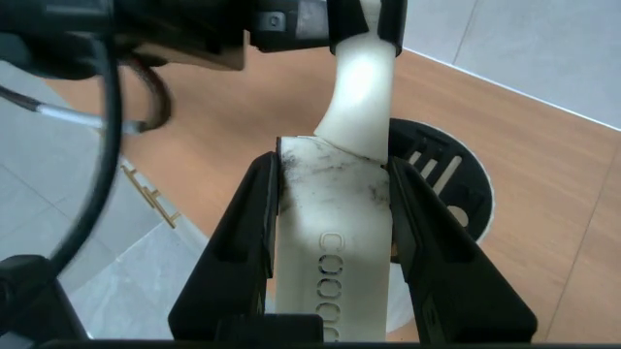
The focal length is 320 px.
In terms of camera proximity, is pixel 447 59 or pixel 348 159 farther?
pixel 447 59

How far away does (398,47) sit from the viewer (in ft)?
0.459

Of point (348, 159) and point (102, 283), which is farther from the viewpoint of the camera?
point (102, 283)

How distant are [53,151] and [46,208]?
0.630 feet

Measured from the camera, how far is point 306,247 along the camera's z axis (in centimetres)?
12.7

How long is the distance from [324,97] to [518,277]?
43.9cm

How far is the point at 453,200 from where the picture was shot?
243mm

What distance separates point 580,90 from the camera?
55.6 centimetres

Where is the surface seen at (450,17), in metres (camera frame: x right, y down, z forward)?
(0.281, -0.308, 0.626)

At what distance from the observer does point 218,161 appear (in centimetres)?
54.2

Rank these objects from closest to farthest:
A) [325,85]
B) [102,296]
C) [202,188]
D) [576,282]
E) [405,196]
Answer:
[405,196] → [576,282] → [202,188] → [325,85] → [102,296]

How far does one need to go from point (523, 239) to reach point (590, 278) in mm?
80

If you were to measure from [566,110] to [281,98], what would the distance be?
0.538 meters

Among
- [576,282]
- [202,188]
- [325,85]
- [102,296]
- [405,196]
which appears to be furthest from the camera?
[102,296]

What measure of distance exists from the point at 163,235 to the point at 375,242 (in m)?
1.451

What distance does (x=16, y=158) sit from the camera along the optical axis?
840 mm

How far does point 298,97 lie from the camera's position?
25.35 inches

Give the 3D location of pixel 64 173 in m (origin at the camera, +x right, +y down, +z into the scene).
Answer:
(-0.727, 0.000, 0.936)

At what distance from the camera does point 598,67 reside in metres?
0.519

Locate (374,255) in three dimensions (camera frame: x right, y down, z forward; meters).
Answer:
(0.026, 0.033, 0.126)

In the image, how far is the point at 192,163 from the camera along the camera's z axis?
21.34 inches

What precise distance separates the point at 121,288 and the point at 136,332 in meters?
0.201

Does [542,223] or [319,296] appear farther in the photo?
[542,223]
